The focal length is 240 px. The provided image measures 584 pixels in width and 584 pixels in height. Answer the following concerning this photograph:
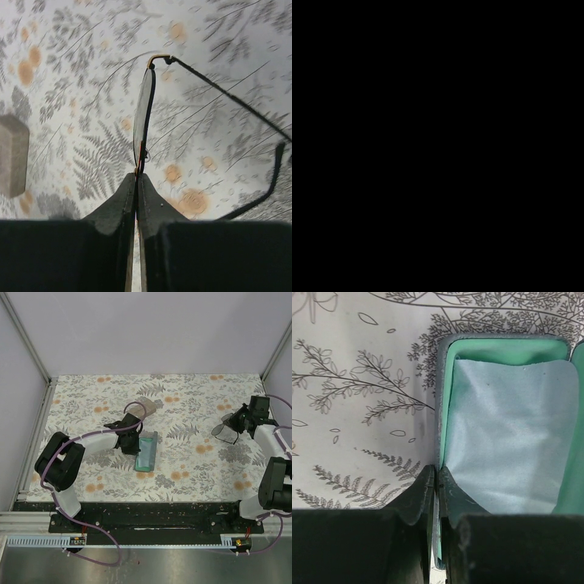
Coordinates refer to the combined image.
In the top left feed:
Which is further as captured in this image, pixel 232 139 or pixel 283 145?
pixel 232 139

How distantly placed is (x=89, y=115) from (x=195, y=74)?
0.157 meters

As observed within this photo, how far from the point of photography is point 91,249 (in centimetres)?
3.4

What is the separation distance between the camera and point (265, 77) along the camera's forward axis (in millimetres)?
197

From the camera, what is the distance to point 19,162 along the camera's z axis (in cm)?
42.9

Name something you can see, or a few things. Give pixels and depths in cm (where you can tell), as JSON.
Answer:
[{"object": "tan case", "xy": [8, 156], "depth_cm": 41.1}, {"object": "sunglasses", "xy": [146, 103]}]

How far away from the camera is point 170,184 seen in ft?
0.908

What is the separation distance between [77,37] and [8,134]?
0.685ft

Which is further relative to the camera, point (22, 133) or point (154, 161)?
point (22, 133)

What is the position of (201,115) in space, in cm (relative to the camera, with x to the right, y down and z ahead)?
(5.4, -2.9, 23.6)

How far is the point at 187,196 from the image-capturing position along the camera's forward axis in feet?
0.882

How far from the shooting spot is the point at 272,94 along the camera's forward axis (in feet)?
0.647

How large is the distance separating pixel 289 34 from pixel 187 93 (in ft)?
0.304

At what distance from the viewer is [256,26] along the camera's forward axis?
191mm

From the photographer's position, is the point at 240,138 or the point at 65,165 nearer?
the point at 240,138

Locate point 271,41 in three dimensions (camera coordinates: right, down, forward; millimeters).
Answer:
(98, -82, 188)

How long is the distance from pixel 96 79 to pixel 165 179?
150 mm

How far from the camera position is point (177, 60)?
9.21 inches
